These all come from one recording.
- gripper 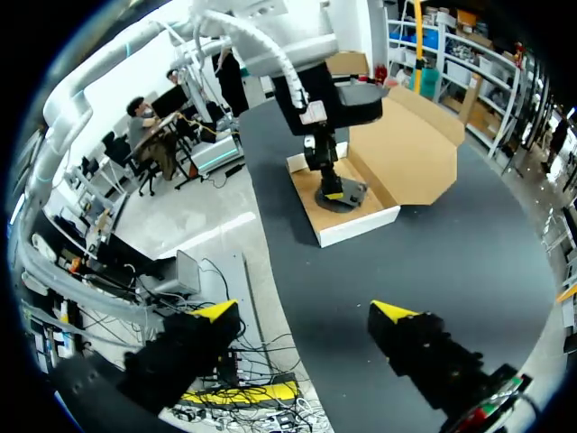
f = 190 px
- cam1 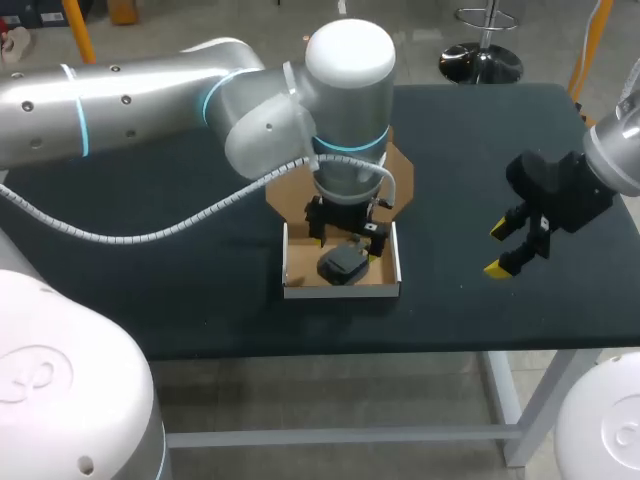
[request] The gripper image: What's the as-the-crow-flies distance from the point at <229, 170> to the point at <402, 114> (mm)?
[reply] 1706mm
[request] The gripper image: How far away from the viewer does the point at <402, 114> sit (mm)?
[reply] 264mm
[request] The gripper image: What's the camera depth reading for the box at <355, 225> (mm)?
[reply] 280mm
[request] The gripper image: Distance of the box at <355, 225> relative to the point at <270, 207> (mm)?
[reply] 175mm
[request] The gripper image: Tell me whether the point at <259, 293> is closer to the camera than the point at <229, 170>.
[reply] yes
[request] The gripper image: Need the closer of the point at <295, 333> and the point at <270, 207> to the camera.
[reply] the point at <295, 333>
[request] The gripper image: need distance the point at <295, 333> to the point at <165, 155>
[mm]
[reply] 2285mm
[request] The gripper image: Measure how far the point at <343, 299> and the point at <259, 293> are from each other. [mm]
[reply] 884mm
